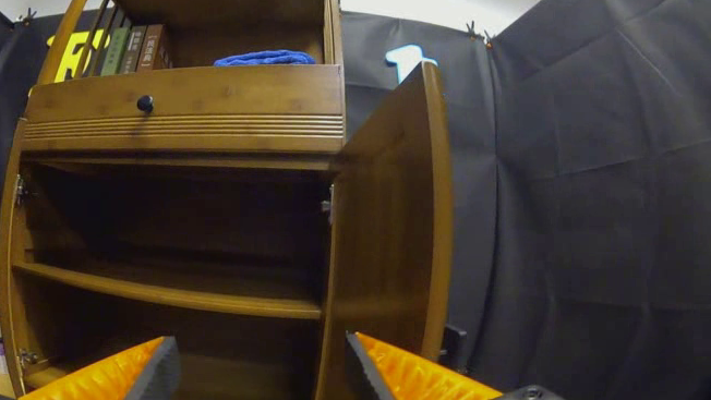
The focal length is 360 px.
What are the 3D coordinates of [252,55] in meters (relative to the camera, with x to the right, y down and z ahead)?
(-0.172, -0.296, 0.557)

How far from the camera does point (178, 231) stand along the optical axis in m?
0.774

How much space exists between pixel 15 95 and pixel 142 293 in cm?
106.7

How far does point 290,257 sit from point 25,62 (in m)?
1.252

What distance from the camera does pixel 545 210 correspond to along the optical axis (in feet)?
3.065

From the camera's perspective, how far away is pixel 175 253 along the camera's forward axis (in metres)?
0.763

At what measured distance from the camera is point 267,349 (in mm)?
796

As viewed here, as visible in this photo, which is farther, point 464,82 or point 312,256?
point 464,82

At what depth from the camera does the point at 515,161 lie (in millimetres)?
1080

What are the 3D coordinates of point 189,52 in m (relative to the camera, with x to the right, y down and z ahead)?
(-0.456, -0.487, 0.840)

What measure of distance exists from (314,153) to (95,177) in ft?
1.784

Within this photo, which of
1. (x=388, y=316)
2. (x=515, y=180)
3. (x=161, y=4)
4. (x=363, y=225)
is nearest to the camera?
(x=388, y=316)

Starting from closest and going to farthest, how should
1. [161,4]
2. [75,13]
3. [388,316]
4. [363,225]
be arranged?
[388,316], [363,225], [75,13], [161,4]

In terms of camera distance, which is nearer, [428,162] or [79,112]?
[428,162]

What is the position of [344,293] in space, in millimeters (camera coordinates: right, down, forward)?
(-9, 115, 371)

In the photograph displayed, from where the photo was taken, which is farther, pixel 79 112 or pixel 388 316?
pixel 79 112

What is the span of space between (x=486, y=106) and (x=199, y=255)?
1103 millimetres

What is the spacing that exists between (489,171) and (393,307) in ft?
3.429

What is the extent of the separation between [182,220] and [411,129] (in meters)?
0.741

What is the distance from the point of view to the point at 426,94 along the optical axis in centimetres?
18.1

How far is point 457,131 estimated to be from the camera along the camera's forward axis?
1145 millimetres

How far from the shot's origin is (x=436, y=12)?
149.3 centimetres

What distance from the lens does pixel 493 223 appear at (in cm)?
113.4
